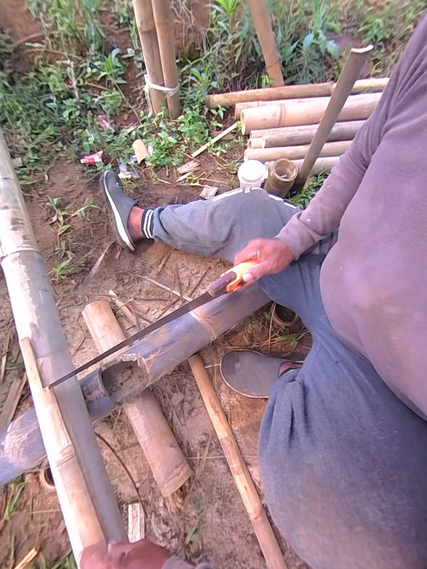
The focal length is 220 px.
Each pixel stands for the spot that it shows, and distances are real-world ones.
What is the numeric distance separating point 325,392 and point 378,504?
0.098m

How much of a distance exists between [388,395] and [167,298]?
55.8cm

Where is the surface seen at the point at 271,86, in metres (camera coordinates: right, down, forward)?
(0.233, -0.790, 0.878)

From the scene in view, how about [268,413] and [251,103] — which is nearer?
[268,413]

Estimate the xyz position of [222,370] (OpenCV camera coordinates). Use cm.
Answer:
(2.3, 22.2, 56.8)

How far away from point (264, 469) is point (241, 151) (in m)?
0.965

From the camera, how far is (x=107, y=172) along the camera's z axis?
705mm

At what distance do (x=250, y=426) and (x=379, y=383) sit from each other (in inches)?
15.51

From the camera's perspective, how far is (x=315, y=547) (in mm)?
166

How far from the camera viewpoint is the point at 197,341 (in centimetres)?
51.3

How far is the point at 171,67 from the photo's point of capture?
0.865 metres

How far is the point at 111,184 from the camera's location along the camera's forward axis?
69.1cm

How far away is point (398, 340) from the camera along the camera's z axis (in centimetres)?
19.7

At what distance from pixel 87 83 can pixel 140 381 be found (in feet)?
4.041

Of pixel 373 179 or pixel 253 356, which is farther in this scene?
pixel 253 356

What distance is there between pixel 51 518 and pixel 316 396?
69.5 cm

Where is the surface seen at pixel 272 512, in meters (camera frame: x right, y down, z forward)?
(0.056, 0.217, 0.209)

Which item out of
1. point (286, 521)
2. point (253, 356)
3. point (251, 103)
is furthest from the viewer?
point (251, 103)

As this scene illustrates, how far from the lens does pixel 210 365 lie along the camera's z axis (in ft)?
1.996

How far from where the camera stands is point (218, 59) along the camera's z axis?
2.872 ft

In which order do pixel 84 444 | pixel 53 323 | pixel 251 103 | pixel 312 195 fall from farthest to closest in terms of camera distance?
pixel 251 103, pixel 312 195, pixel 53 323, pixel 84 444

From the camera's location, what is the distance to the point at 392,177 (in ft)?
0.695

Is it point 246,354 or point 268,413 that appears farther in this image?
point 246,354
